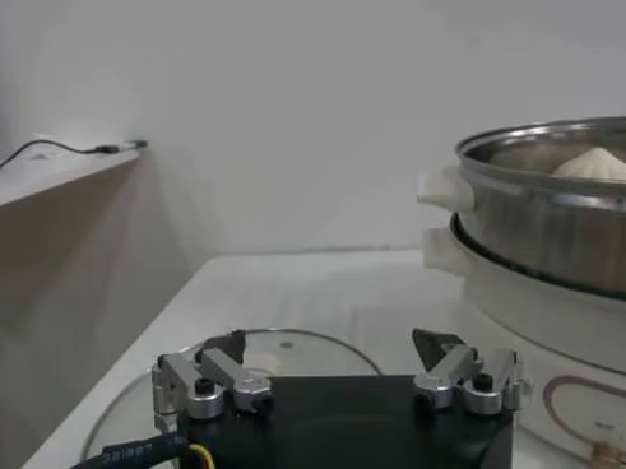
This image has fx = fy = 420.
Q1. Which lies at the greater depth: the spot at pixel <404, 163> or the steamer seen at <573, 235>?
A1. That's the spot at pixel <404, 163>.

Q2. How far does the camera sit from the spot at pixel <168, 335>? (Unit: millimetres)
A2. The camera is 538 millimetres from the spot at pixel <168, 335>.

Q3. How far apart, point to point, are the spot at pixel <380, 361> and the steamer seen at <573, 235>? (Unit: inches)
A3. 10.0 inches or so.

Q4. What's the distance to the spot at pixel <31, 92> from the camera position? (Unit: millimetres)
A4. About 737 millimetres from the camera.

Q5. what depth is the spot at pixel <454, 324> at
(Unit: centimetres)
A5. It's roughly 50.5 centimetres from the lens.

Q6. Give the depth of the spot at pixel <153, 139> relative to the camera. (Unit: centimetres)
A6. The camera is 73.0 centimetres from the spot at pixel <153, 139>.

